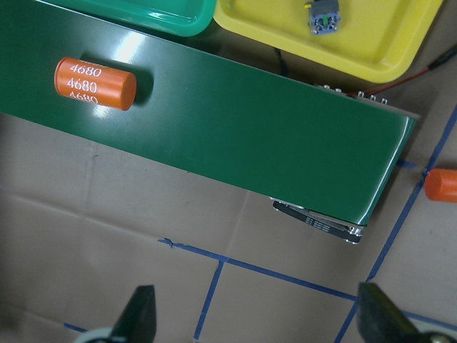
To center on the orange cylinder located at (80, 80), the arm must translate left.
For the fingertips to be even with the orange cylinder located at (80, 80), the arm must advance 23.4 cm.
In my own camera frame, to point at the orange cylinder located at (80, 80) I have to go up.
